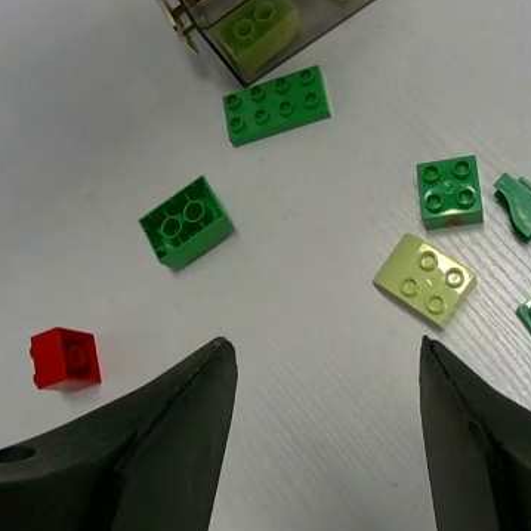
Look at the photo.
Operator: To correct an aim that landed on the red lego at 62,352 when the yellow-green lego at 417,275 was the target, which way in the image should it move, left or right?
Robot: Right.
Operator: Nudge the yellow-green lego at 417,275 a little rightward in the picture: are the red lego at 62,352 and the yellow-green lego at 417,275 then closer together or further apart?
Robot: Further apart.
